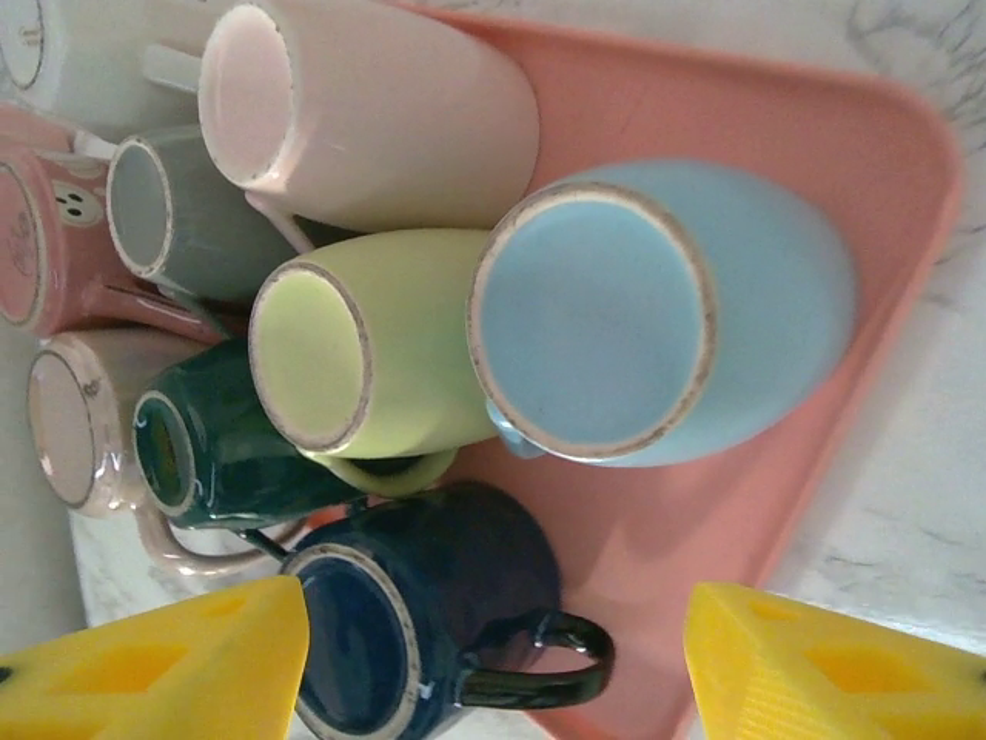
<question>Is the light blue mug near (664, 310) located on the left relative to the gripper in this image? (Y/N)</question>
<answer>N</answer>
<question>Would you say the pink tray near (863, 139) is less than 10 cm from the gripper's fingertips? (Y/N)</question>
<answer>N</answer>
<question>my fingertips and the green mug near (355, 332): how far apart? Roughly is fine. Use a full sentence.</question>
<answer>The green mug near (355, 332) is located 9 cm from the end effector's fingertips.</answer>
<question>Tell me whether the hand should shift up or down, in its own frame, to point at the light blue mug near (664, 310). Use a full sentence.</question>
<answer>For pointing at the light blue mug near (664, 310), the required vertical shift in the tool frame is up.</answer>
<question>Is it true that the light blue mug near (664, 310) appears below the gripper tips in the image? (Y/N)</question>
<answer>N.</answer>
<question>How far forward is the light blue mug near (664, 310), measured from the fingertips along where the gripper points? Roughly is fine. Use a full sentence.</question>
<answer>Along the gripper's pointing direction, the light blue mug near (664, 310) lies ahead of the fingertips by 4 cm.</answer>
